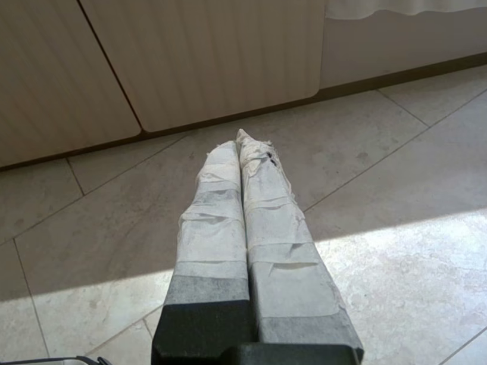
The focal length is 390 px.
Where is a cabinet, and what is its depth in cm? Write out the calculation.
Location: (211, 27)
Endpoints: (102, 44), (322, 44)
Size in pixels = 322 - 102 = 220 px
Real size: about 42.7 cm
Distance from the camera = focal length * real size / size in pixels = 390 * 42.7 / 220 = 75.7 cm
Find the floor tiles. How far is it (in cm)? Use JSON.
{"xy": [420, 265], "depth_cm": 68.1}
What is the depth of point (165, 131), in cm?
96.6
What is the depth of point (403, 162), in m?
0.801
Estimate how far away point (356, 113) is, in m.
0.894
